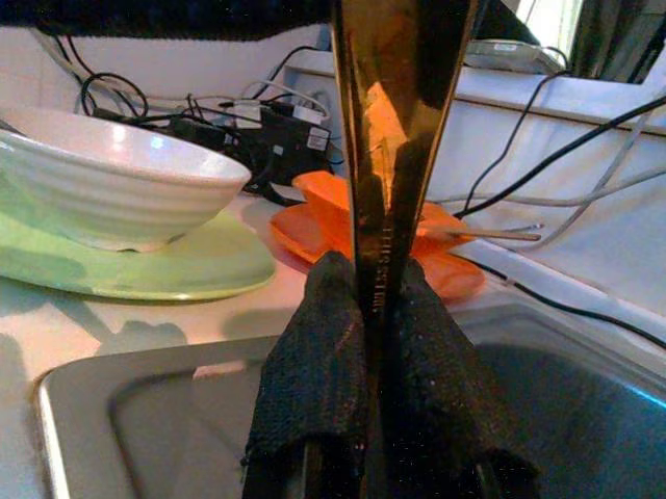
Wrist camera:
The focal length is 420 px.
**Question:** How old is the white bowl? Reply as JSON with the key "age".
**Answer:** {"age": "can't tell from the photo"}

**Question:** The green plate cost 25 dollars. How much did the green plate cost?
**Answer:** The green plate cost 25 dollars.

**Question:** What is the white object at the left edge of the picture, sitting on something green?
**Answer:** It is a white bowl.

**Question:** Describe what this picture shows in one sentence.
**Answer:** A gripper holds a shiny metal utensil above a grey tray or basin, with a white bowl on a green plate, orange dishes and a tangle of black and white cables behind it.

**Question:** What's the distance from my viewpoint to the flat metal utensil handle at [387, 198]? I need it in cm.
**Answer:** 6.9

